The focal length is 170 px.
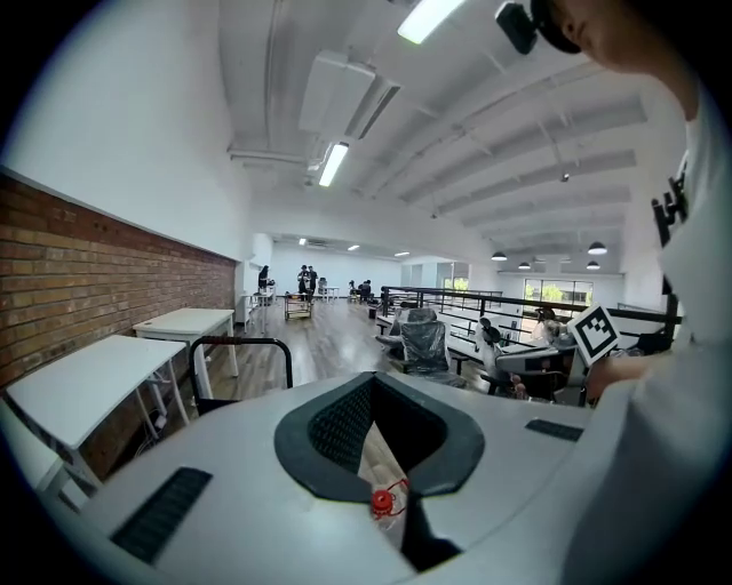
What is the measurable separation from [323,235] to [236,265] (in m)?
2.015

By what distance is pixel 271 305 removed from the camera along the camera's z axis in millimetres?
5432

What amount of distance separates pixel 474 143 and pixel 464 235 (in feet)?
12.507

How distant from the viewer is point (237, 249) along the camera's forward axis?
267.5 centimetres

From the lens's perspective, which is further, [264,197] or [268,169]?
[264,197]

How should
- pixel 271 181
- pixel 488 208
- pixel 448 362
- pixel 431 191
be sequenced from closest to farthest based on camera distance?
1. pixel 448 362
2. pixel 271 181
3. pixel 431 191
4. pixel 488 208

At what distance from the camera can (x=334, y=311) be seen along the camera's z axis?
5.367 metres

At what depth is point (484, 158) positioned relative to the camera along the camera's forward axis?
2430 mm

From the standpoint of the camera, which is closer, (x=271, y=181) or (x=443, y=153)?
(x=443, y=153)

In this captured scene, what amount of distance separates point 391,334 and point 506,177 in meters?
4.237

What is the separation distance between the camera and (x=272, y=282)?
4.950 metres

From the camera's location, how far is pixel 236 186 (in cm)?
211.9

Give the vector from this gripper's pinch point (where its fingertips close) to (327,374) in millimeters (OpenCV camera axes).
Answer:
(-494, 939, 1783)

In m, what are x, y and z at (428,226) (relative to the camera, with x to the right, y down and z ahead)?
(1.792, -1.925, 4.892)

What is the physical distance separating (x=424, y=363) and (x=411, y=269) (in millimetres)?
4102

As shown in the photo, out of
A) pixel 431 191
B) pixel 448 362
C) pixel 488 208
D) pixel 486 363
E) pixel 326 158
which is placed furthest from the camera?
pixel 488 208

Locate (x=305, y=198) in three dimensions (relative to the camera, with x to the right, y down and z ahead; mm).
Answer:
(-1458, -2143, 3600)

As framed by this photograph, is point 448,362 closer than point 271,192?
Yes

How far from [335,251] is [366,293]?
167.7 cm

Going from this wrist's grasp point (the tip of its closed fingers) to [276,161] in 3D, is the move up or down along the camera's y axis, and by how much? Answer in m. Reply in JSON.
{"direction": "up", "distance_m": 1.882}

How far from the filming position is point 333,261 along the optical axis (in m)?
5.486

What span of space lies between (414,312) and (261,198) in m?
3.932

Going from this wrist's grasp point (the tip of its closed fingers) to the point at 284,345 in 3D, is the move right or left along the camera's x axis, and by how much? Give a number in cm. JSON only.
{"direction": "left", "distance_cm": 41.2}

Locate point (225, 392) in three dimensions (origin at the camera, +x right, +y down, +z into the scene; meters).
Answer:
(-1.365, 0.978, 1.226)

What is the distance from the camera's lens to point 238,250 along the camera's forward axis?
2755 millimetres

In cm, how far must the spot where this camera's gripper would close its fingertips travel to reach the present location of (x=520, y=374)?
23.1

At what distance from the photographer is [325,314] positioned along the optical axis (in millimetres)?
5071
